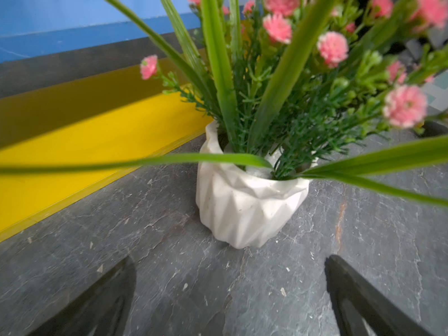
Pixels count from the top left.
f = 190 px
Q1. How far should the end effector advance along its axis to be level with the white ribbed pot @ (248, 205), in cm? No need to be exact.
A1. In the gripper's forward direction, the gap from the tips to the white ribbed pot @ (248, 205) measures 3 centimeters.

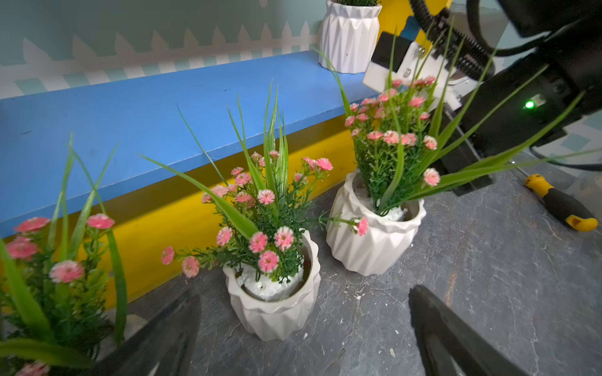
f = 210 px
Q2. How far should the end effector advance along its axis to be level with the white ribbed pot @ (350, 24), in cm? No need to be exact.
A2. In the gripper's forward direction, the gap from the tips to the white ribbed pot @ (350, 24) measures 30 centimeters.

